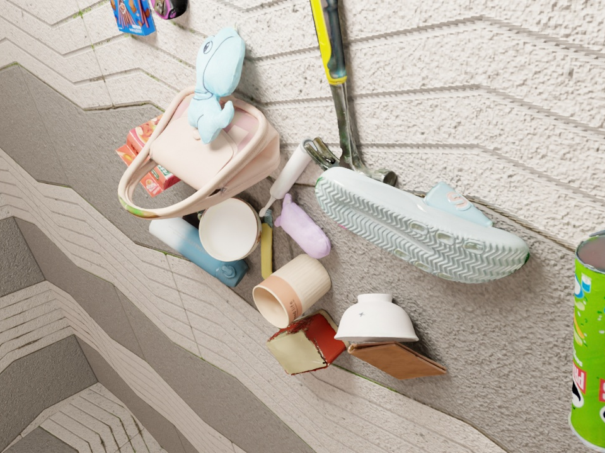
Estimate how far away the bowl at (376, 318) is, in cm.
84.0
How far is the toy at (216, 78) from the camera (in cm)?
80.7
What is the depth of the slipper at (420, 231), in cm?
67.0
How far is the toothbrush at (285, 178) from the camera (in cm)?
88.5
